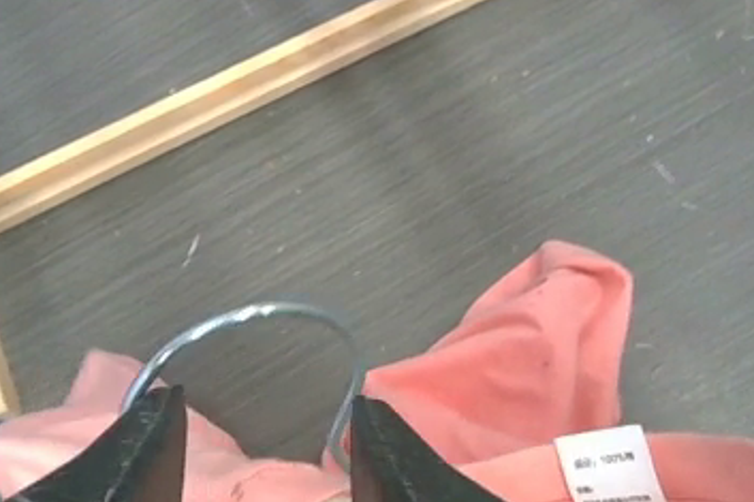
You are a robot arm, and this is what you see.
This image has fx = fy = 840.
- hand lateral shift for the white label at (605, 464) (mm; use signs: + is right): 88
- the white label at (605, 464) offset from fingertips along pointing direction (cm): 2.6
